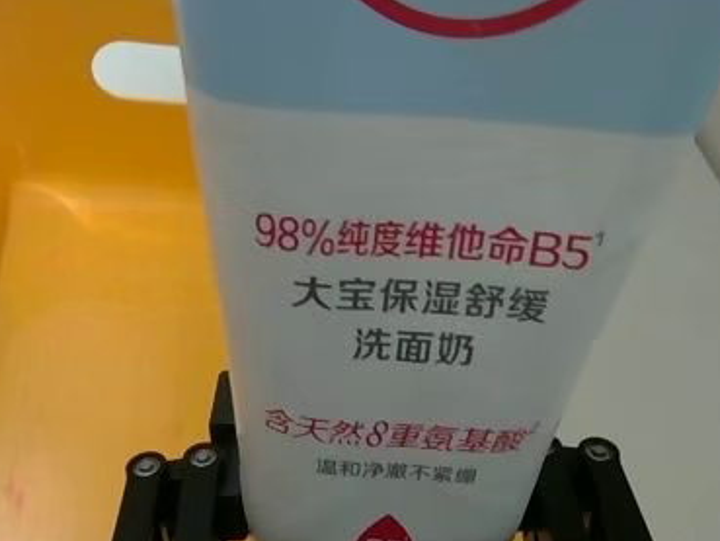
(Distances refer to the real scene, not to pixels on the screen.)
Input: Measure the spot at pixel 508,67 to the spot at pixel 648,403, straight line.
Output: roughly 339 mm
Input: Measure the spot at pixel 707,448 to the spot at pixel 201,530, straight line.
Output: roughly 315 mm
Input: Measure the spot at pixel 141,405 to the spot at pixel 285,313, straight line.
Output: roughly 253 mm
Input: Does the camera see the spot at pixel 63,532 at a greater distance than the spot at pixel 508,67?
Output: yes
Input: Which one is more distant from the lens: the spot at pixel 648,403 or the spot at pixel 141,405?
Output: The spot at pixel 648,403, it's more distant.
